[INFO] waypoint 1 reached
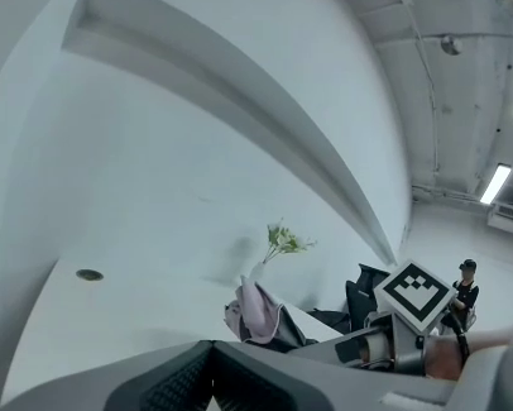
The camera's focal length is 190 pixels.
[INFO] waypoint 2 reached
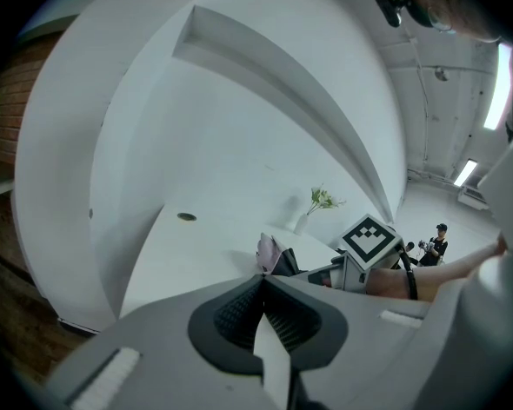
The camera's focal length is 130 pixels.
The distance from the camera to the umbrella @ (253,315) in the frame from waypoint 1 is 20.0 cm.
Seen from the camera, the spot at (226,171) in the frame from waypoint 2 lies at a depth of 54.4 cm.
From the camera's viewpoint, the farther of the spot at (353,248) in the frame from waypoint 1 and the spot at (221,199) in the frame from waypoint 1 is the spot at (353,248) in the frame from waypoint 1.
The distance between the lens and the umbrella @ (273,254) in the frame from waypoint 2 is 25.0 cm.
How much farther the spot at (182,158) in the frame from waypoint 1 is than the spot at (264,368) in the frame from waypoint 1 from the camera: 51.3 cm.
